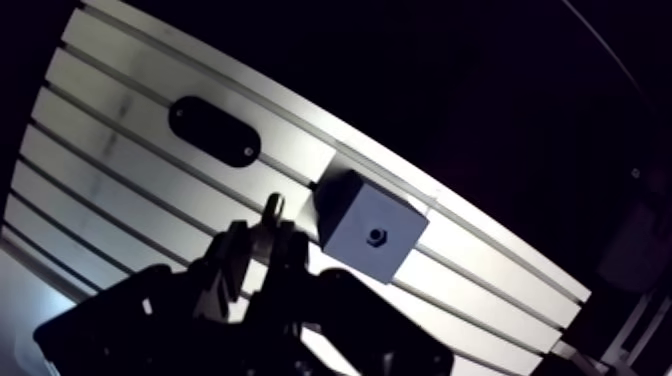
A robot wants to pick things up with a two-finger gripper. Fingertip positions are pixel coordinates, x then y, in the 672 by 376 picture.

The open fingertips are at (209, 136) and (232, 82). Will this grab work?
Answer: No

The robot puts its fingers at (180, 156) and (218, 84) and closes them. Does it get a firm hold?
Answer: Yes

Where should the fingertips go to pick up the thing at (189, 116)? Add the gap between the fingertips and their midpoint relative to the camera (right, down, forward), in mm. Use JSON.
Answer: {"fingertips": [[200, 159], [232, 102]], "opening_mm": 67, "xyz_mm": [-118, -68, 373]}

